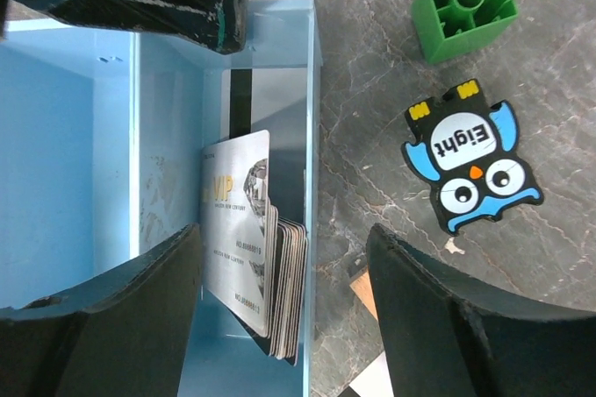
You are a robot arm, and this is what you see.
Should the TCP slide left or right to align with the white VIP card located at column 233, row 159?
left

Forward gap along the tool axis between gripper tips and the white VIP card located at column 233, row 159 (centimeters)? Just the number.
4.2

